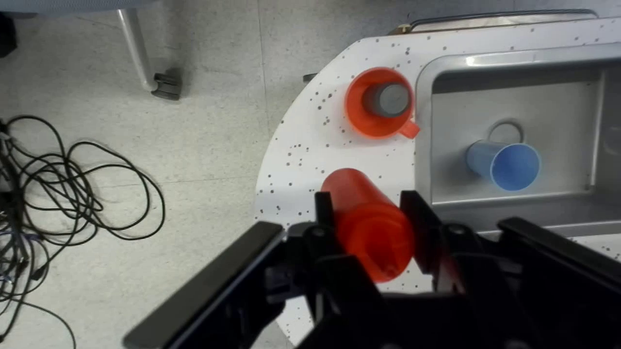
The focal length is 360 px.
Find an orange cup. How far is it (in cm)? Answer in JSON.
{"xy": [378, 127], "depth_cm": 29.3}
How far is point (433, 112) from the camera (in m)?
0.397
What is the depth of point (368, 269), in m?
0.133
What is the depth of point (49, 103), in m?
0.863
